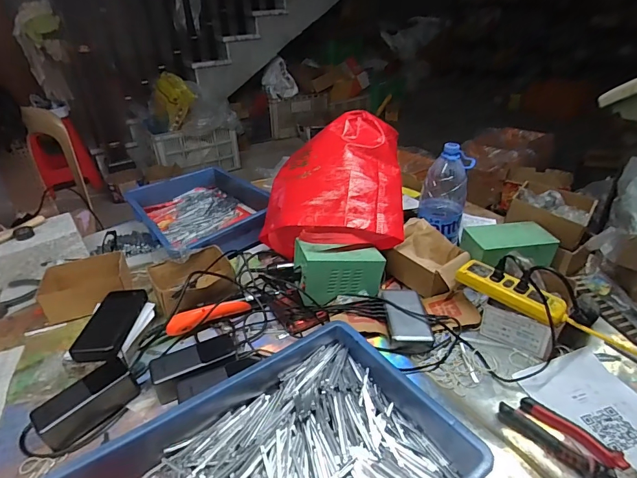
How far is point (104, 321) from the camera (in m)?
0.689
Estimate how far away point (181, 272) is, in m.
0.757
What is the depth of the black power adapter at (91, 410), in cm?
59.0
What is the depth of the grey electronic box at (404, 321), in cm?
73.2
